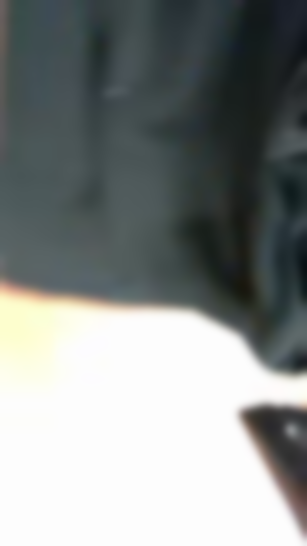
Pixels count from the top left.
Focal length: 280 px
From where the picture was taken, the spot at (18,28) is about 11.0 centimetres away.
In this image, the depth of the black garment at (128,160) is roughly 14.1 centimetres.
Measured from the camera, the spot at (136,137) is 13.6 centimetres away.
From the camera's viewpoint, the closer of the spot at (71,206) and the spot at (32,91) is the spot at (32,91).
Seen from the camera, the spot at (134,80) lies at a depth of 12.7 centimetres.
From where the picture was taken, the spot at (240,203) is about 14.1 centimetres away.
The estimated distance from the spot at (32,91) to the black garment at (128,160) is 5.1 centimetres.
